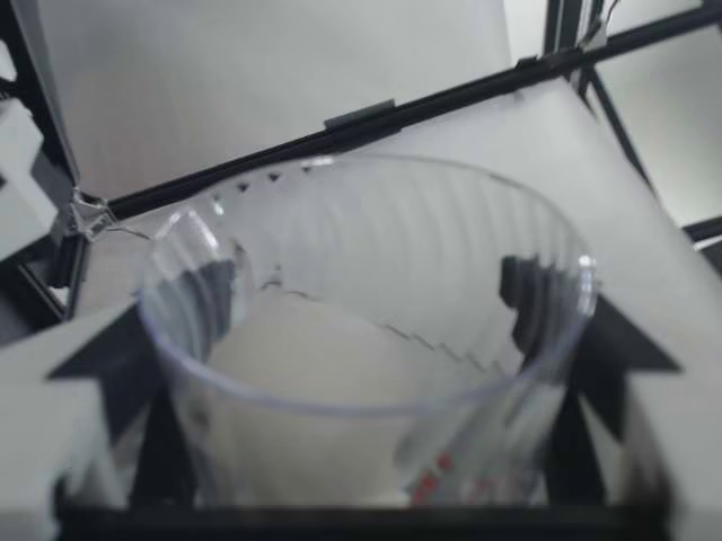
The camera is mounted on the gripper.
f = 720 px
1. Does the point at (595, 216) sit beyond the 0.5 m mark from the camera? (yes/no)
Yes
